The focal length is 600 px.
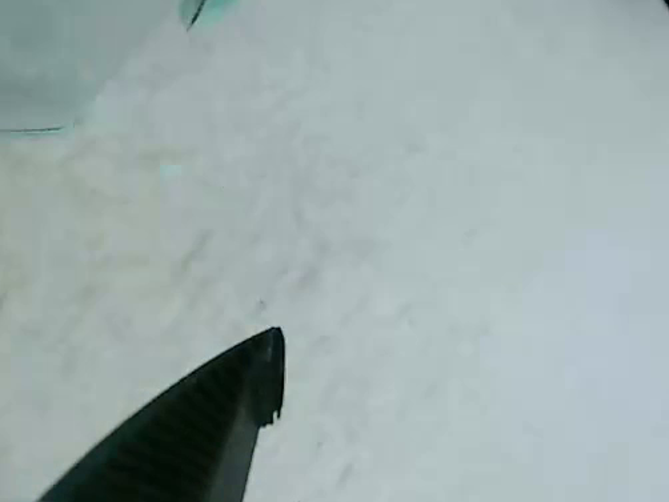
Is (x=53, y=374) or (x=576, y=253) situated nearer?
(x=53, y=374)

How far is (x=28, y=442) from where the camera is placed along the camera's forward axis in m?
0.263

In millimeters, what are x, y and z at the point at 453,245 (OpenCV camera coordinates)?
(67, -3, 336)

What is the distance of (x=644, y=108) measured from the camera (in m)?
0.379

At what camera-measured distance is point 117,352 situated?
0.275m

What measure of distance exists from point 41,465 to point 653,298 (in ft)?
1.181

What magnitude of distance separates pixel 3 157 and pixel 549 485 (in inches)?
13.45

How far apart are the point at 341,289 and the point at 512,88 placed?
153 millimetres

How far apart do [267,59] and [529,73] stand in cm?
15.5

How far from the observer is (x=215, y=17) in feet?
0.941

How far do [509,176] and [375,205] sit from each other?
86 mm

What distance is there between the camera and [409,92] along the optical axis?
323 millimetres

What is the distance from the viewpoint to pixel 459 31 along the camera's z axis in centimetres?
33.2

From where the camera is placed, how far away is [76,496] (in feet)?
0.263

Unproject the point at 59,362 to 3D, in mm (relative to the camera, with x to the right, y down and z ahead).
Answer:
(-123, 50, 267)

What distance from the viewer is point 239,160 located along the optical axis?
293 millimetres

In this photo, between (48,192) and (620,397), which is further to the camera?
(620,397)

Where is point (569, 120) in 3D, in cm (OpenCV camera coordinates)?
(13.9, -7.7, 36.0)

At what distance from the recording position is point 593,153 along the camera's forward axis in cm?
36.7

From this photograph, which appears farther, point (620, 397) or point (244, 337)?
point (620, 397)

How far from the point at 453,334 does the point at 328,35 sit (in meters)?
0.175
